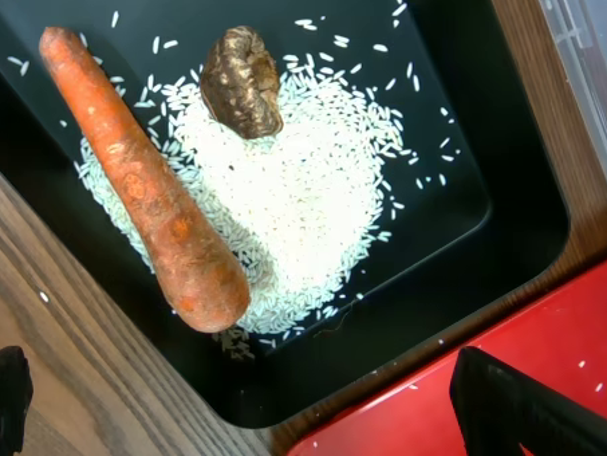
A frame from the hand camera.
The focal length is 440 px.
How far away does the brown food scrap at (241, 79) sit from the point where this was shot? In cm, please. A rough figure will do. 16 centimetres
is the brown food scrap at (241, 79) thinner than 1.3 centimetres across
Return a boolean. false
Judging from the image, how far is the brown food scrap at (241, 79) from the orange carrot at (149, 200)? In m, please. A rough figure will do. 0.06 metres
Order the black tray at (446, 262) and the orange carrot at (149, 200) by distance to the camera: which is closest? the orange carrot
